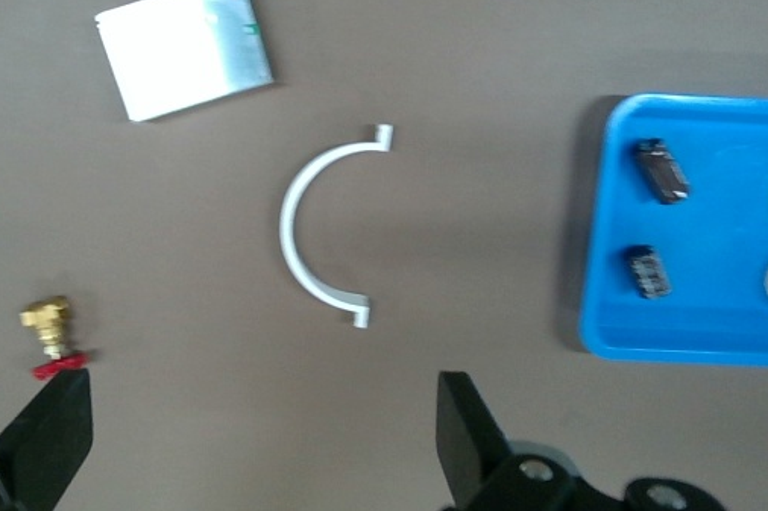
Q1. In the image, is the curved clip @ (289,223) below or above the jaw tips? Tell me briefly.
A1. In the image, the curved clip @ (289,223) is above the jaw tips.

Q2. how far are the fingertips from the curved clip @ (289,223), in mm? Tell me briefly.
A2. About 404 mm straight-line.

